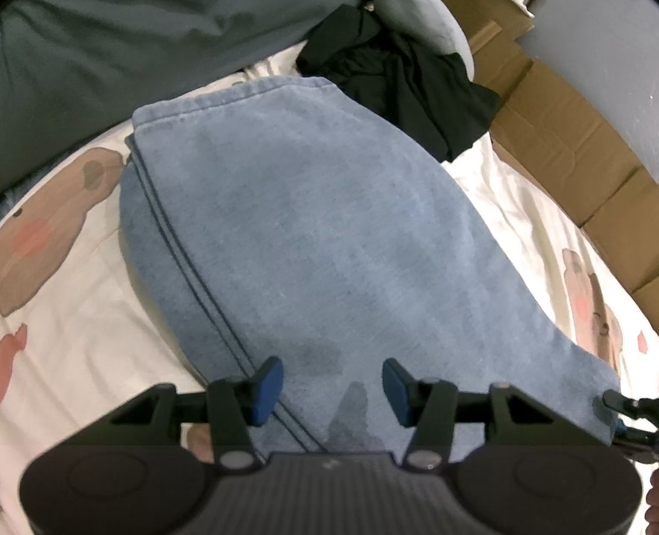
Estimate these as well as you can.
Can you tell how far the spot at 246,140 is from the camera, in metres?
0.207
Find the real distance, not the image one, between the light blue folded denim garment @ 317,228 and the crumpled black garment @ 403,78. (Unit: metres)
0.263
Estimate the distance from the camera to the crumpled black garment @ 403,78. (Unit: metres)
0.333
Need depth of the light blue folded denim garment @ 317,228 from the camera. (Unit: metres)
0.205
